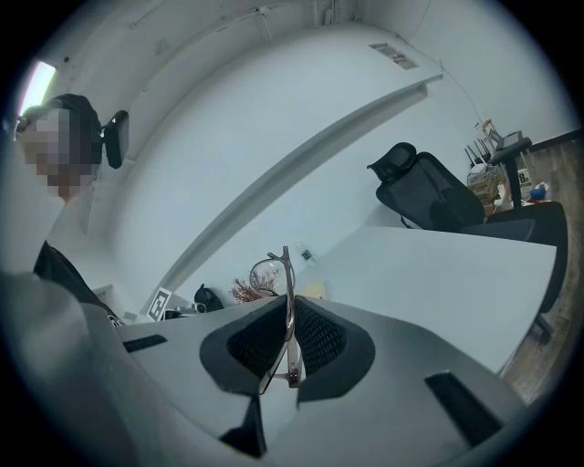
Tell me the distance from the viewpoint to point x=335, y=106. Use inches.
31.8 in
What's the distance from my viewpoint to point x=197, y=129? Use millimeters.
940 mm
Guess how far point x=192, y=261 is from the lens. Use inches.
44.1 in
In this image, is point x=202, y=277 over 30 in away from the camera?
yes
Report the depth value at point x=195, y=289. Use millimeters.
1140 mm
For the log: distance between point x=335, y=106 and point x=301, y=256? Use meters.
1.188 m
